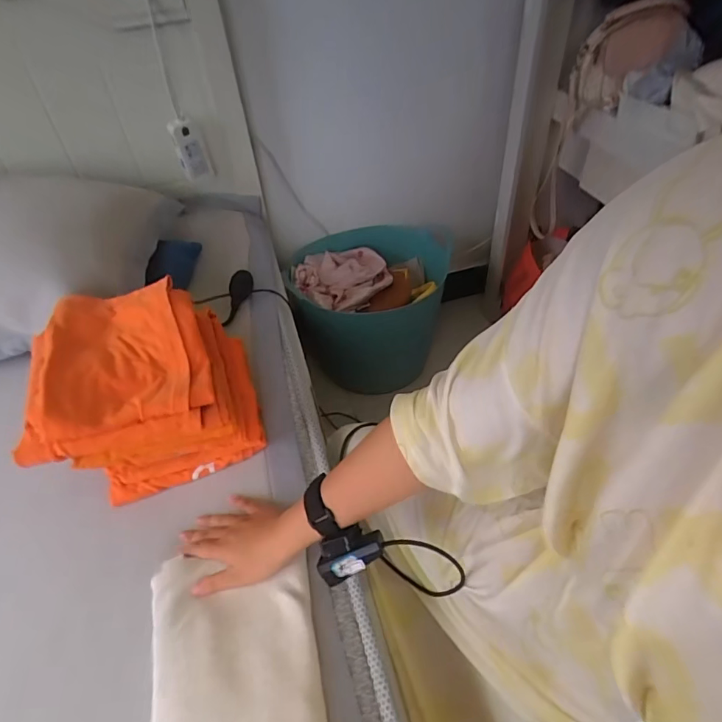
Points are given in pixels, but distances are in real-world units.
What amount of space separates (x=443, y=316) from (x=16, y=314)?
3.406ft

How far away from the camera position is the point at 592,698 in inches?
15.13

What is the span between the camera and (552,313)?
310mm

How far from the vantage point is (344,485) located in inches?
18.48

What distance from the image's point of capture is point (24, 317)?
2.406ft

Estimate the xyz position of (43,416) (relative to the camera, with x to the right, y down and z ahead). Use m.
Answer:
(-0.341, 0.060, 0.515)

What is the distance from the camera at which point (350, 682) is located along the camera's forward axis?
48.5 centimetres

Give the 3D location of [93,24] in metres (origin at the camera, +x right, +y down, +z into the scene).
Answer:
(-0.375, -0.471, 0.674)

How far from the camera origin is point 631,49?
3.083ft

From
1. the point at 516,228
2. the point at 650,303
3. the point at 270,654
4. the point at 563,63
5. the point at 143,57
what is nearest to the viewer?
the point at 650,303

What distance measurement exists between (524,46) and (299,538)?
3.687ft

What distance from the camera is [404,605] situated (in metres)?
0.587

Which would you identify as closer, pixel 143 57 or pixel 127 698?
pixel 127 698

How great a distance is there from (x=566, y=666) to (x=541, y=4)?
1185 mm

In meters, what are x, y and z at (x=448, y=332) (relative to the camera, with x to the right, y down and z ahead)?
(0.243, -0.079, 1.338)

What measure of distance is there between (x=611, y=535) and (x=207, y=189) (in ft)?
3.267

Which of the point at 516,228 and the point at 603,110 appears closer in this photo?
the point at 603,110

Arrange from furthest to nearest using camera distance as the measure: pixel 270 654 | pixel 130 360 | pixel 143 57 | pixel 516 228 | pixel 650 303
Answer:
1. pixel 516 228
2. pixel 143 57
3. pixel 130 360
4. pixel 270 654
5. pixel 650 303

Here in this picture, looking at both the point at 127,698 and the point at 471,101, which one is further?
the point at 471,101

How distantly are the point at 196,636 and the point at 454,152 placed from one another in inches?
48.65

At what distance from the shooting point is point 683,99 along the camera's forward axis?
855 millimetres

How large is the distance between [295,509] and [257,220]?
2.267 feet

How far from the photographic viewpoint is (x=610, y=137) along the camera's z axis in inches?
41.52
